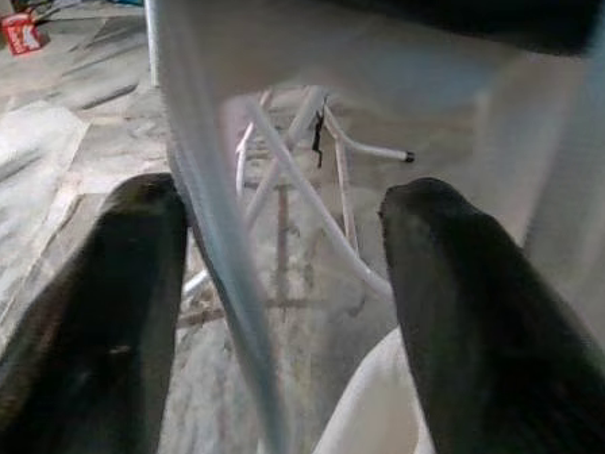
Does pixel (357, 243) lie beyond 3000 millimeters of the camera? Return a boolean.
false
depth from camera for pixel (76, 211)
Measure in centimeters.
122.9 centimeters
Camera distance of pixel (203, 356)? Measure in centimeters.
97.7 centimeters
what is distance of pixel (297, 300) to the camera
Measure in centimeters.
105.5 centimeters
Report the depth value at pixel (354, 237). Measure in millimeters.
1158 millimeters
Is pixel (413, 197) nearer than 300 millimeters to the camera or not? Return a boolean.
true
